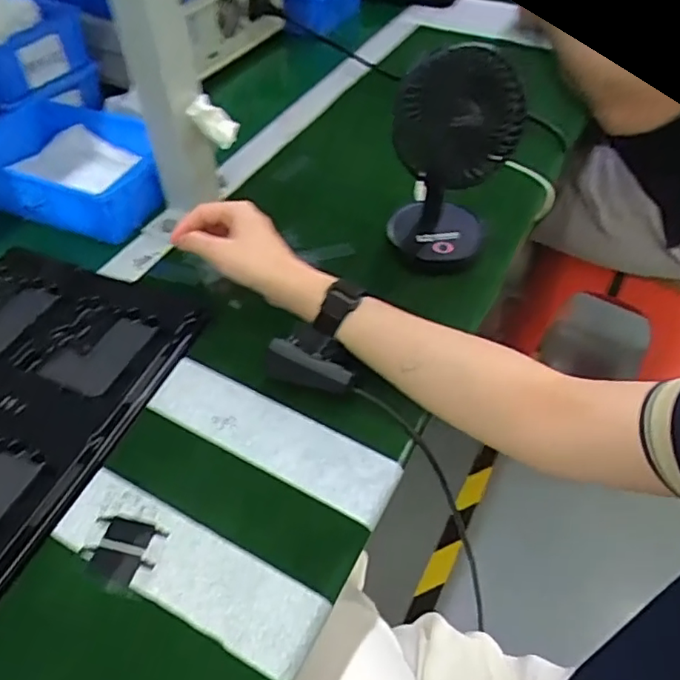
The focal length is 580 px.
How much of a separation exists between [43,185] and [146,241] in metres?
0.10

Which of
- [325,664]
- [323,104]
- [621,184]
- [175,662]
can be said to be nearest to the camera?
[175,662]

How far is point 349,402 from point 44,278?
1.022 ft

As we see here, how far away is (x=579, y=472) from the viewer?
0.40 metres

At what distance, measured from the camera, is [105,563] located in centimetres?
38.0

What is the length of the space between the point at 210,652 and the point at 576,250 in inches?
42.33

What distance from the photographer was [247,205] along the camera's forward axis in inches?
19.43

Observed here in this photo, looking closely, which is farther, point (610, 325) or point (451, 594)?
point (610, 325)

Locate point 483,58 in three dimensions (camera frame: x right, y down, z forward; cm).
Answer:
(12.0, -23.7, 48.9)

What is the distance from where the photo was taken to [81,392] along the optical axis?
45.3 cm

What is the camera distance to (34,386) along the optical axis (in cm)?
45.0

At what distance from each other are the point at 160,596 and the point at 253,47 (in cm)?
127.5

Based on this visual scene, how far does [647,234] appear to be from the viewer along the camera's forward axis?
115.4cm

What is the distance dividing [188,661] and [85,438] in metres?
0.17

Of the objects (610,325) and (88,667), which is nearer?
(88,667)

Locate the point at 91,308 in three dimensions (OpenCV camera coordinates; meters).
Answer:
(-0.219, -0.028, 0.513)

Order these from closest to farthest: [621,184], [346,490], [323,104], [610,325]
1. [346,490]
2. [621,184]
3. [323,104]
4. [610,325]

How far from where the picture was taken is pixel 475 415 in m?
0.42

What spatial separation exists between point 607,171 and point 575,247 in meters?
0.15

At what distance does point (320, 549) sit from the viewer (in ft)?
1.25

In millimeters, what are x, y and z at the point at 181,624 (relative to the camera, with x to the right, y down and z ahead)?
(-96, 172, 351)

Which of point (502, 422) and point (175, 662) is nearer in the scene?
point (175, 662)

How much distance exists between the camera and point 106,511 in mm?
403
